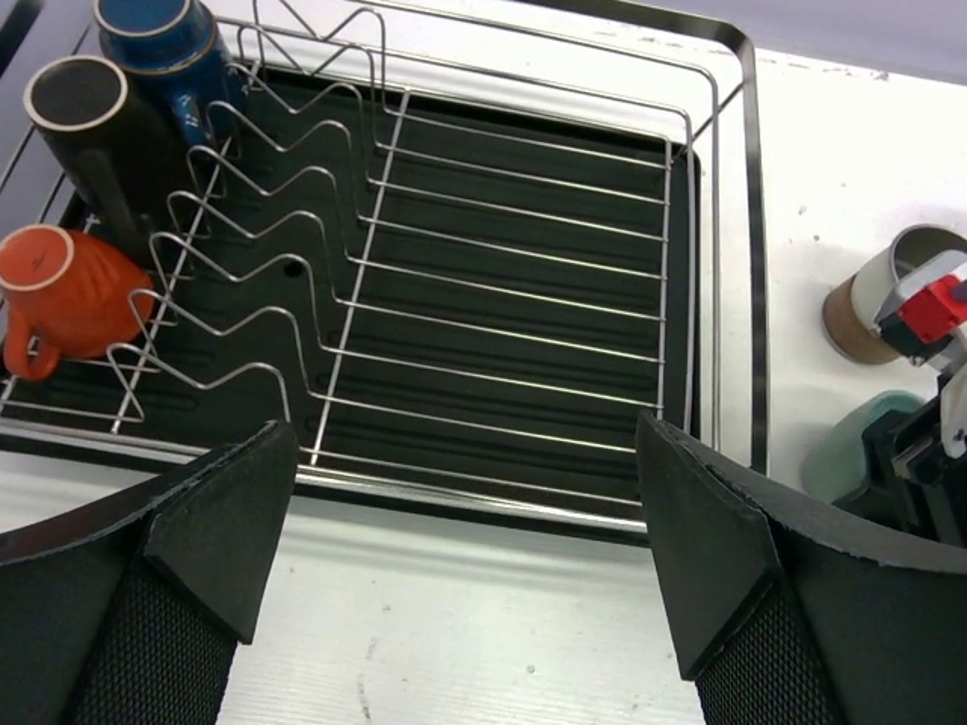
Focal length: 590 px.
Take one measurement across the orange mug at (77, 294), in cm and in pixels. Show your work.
Real size ≈ 6.8 cm
Edges: (74, 232), (81, 358)
Apparent size = √((81 - 74)² + (358 - 232)²) = 126 px
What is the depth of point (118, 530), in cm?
8.5
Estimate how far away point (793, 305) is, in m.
0.46
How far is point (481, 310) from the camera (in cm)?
39.6
